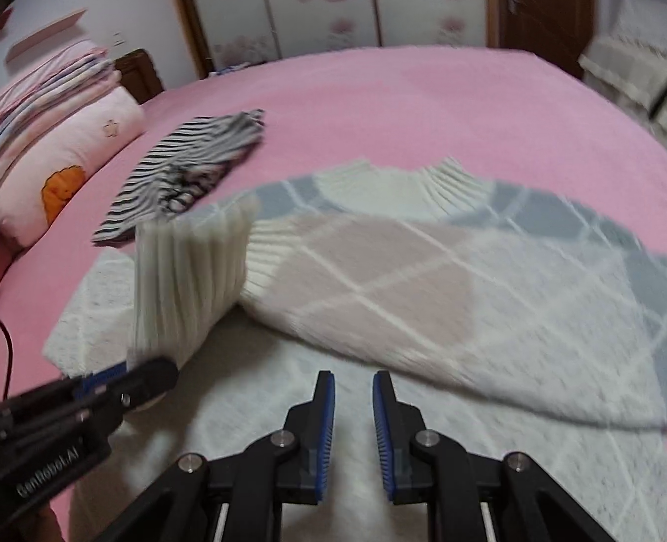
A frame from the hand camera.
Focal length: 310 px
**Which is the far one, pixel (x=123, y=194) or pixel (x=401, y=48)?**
pixel (x=401, y=48)

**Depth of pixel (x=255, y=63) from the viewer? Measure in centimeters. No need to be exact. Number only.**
172

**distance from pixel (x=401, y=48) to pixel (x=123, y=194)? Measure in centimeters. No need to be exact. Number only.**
117

